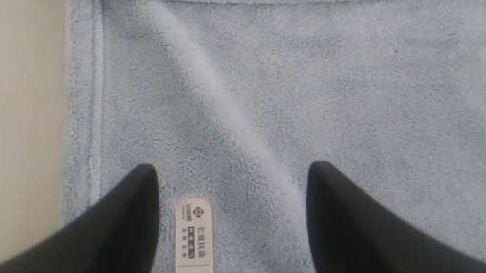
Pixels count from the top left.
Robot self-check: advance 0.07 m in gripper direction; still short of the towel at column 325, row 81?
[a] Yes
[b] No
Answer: [a]
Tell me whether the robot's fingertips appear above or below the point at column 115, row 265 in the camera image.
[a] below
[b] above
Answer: [b]
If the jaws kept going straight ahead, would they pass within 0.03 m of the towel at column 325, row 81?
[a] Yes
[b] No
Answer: [b]
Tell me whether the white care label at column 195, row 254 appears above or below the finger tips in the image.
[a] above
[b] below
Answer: [b]
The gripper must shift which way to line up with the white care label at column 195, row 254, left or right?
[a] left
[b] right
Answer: [a]
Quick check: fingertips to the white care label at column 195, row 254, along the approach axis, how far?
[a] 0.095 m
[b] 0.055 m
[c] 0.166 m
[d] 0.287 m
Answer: [a]
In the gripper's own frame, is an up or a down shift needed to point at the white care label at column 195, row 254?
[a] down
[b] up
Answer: [a]
